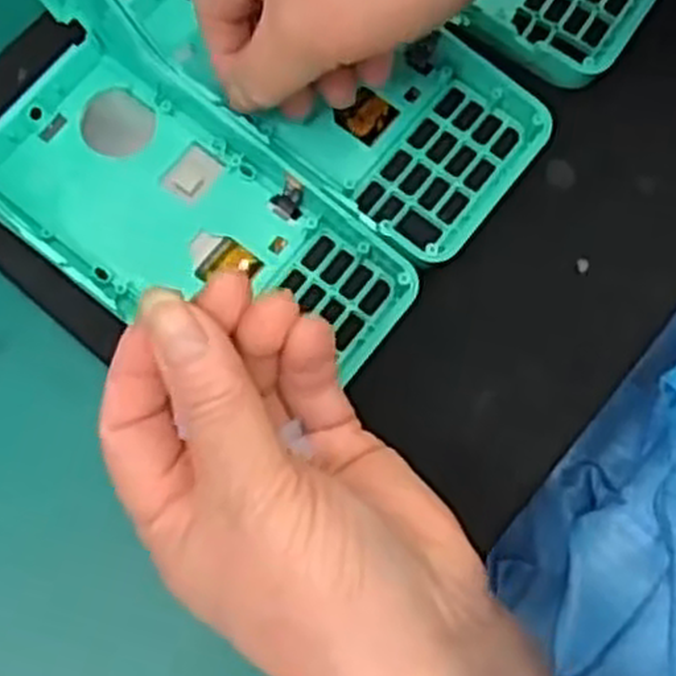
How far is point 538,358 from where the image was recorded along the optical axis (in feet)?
1.105

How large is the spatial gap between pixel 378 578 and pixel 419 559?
1.6 cm

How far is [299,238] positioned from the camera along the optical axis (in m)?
0.333

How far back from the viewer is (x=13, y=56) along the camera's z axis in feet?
1.144

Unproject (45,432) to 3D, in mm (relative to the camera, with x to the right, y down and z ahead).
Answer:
(-102, 33, 333)

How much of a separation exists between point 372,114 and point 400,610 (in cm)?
18.4

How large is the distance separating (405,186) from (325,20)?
3.32 inches

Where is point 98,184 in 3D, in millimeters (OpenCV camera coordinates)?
(-84, -54, 331)

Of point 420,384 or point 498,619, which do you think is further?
point 420,384

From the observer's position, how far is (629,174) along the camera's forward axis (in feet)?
1.164

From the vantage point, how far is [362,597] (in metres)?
0.231

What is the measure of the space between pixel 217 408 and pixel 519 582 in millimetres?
204

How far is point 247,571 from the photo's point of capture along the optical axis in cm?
23.1

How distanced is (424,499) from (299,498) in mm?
46

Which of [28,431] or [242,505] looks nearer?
[242,505]

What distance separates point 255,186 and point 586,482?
0.576 feet

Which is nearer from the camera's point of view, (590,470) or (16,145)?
(16,145)

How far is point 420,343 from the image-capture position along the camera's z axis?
1.100 feet

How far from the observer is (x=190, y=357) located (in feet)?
0.790

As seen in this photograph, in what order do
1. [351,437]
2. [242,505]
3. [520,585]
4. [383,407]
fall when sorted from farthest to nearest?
[520,585] → [383,407] → [351,437] → [242,505]

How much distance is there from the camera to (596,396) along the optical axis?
335mm

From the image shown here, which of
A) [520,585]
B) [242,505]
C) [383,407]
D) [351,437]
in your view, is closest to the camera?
[242,505]

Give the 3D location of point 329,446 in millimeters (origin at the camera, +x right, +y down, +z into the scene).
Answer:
(-3, 30, 270)
